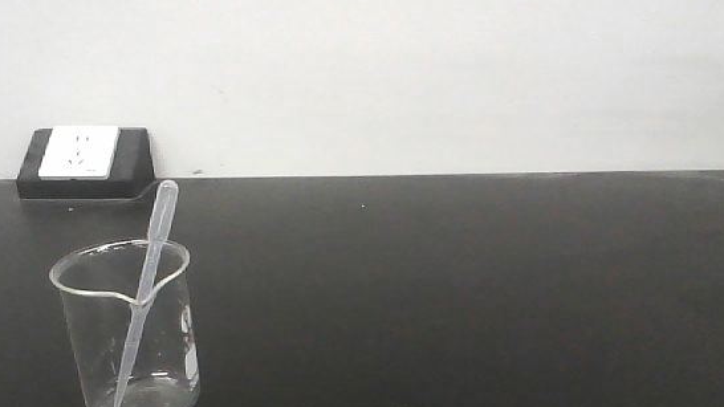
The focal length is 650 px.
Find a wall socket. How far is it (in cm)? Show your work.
Position in the image: (80, 151)
Edges: (44, 153), (114, 153)
Apparent size = 114 − 44 = 70 px
Actual size ≈ 8.8 cm
Distance = focal length × actual size ÷ apparent size = 650 × 8.8 ÷ 70 = 81.7 cm
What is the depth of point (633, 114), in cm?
83.7
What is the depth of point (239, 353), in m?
0.47
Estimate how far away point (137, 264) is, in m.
0.41
